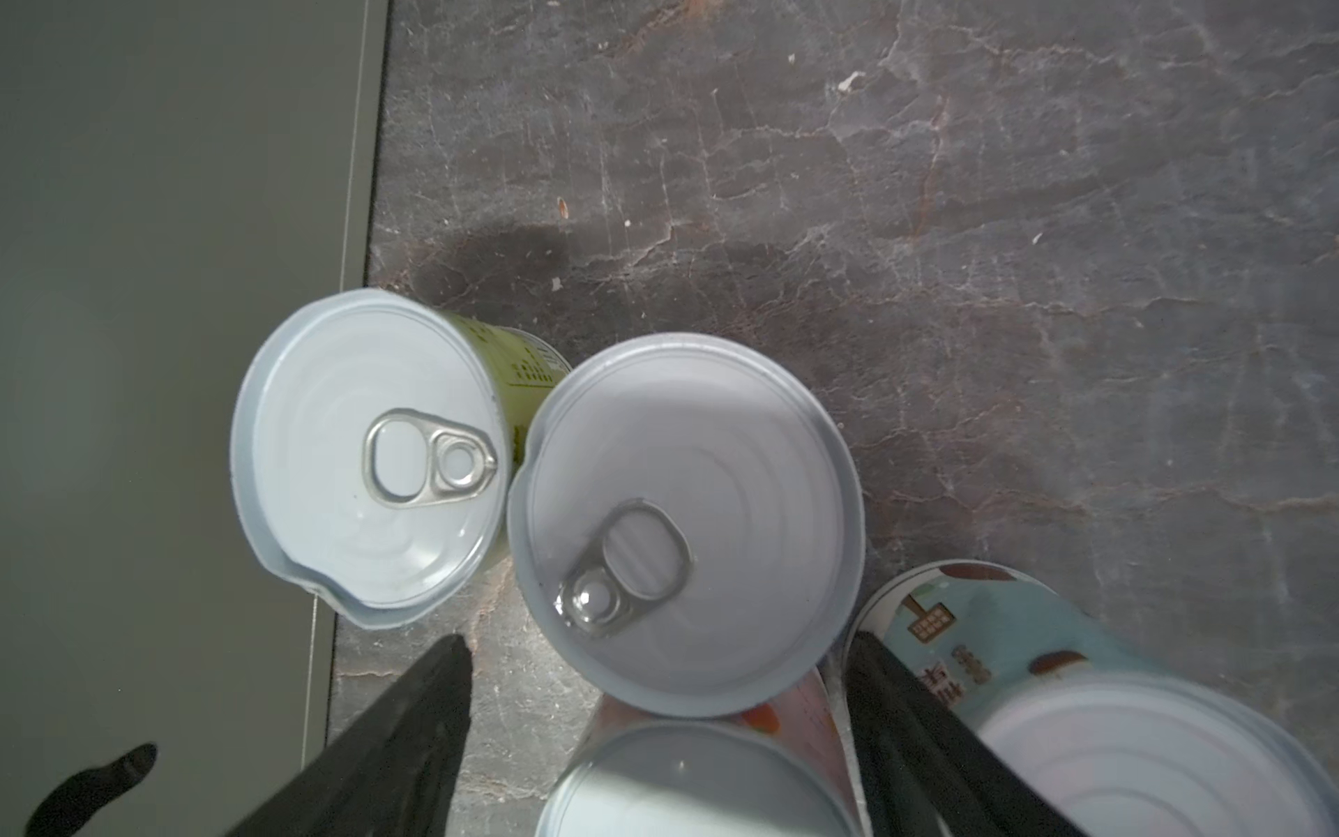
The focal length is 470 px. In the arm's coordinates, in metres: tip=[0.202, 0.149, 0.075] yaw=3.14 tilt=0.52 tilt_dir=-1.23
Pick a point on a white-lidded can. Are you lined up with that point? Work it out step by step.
White-lidded can: pixel (388, 399)
Where the gripper would land: (658, 654)
Error right in the image ≈ -0.065 m
Error up in the image ≈ 0.051 m
Image right, in the arm's axes = (cos(yaw), sin(yaw)) = (cos(3.14), sin(3.14)) = (-1.000, 0.002)
Image up, in the arm's axes = (-sin(yaw), cos(yaw)) = (-0.002, -1.000)
Move = error right * image right + error up * image up = -0.065 * (-1.000, 0.002) + 0.051 * (-0.002, -1.000) = (0.065, -0.051) m
Target = tip + move = (0.202, 0.149) + (0.065, -0.051) = (0.267, 0.098) m
Length of the move = sqrt(0.065^2 + (-0.051)^2) = 0.083 m
Lined up (within 0.02 m)? 0.083 >= 0.02, so no
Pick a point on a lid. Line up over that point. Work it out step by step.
Lid: pixel (685, 530)
Where the gripper would land: (658, 654)
Error right in the image ≈ 0.006 m
Error up in the image ≈ 0.024 m
Image right, in the arm's axes = (cos(yaw), sin(yaw)) = (cos(3.14), sin(3.14)) = (-1.000, 0.002)
Image up, in the arm's axes = (-sin(yaw), cos(yaw)) = (-0.002, -1.000)
Move = error right * image right + error up * image up = 0.006 * (-1.000, 0.002) + 0.024 * (-0.002, -1.000) = (-0.006, -0.024) m
Target = tip + move = (0.202, 0.149) + (-0.006, -0.024) = (0.196, 0.125) m
Length of the move = sqrt((-0.006)^2 + (-0.024)^2) = 0.025 m
Already lined up (within 0.02 m)? 0.025 >= 0.02, so no
